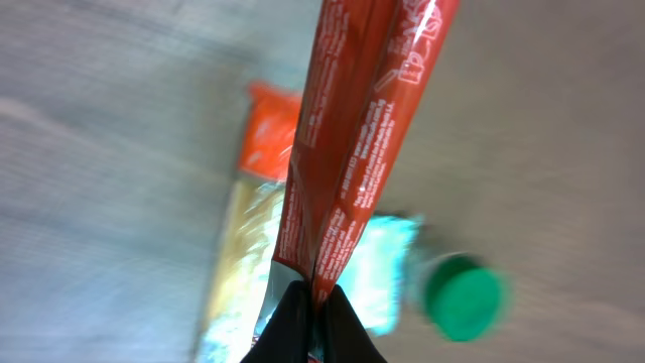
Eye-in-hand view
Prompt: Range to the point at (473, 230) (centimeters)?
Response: 33.7 centimeters

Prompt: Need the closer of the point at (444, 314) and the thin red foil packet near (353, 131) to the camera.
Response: the thin red foil packet near (353, 131)

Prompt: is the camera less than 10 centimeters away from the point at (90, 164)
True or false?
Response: false

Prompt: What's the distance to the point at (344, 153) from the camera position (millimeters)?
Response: 76 millimeters

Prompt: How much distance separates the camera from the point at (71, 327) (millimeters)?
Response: 258 millimeters

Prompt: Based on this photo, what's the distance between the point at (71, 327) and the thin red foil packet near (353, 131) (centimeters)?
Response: 30.5 centimeters

